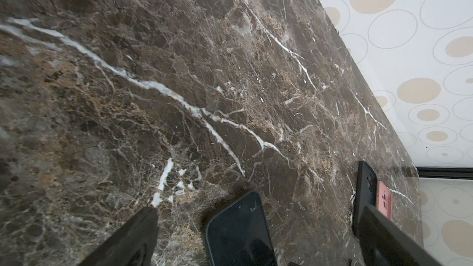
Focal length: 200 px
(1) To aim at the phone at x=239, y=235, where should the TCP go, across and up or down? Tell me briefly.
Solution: About 17 mm left and 125 mm down.
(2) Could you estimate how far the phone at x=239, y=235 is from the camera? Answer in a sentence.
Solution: The phone at x=239, y=235 sits about 215 mm away.
